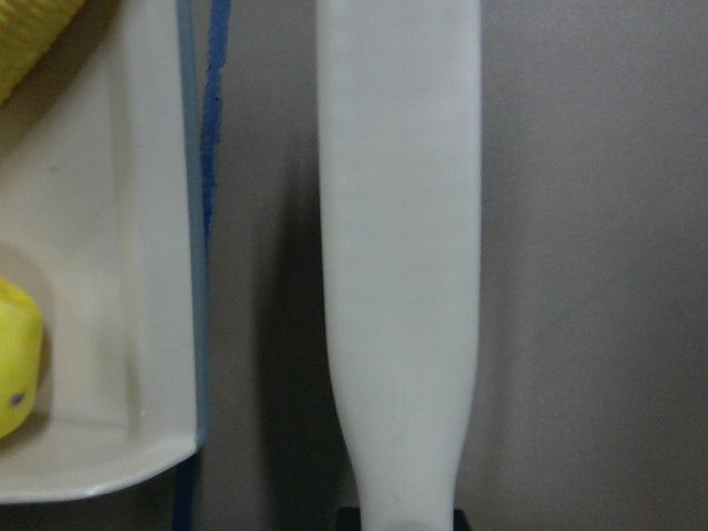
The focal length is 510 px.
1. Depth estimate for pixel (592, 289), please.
About 0.246 m from the camera.
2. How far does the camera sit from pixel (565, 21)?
It's roughly 0.245 m from the lens.
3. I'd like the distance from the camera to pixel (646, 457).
0.246 m.
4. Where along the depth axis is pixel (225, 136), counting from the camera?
I'd estimate 0.257 m.
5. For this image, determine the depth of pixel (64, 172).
Close to 0.240 m.
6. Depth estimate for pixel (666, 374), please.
0.245 m from the camera.
